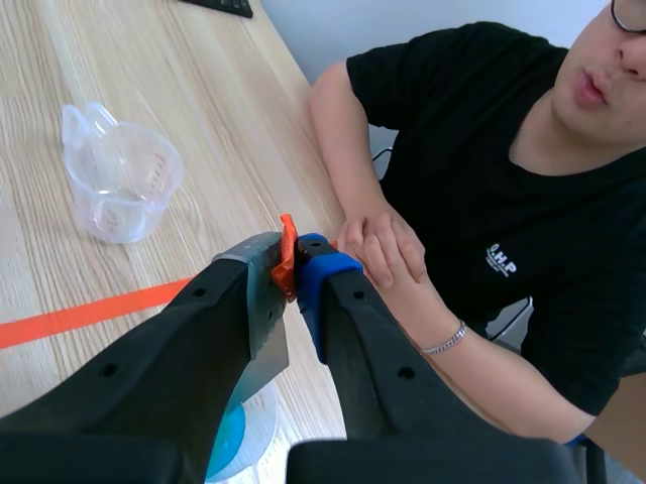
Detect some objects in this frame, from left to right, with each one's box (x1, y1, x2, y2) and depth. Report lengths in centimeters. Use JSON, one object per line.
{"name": "orange tape strip", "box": [0, 278, 191, 349], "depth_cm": 31.4}
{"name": "clear plastic measuring cup", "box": [62, 102, 184, 243], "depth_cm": 41.2}
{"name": "clear container with blue", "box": [206, 382, 278, 483], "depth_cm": 32.4}
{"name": "silver bracelet", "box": [422, 320, 466, 356], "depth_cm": 48.5}

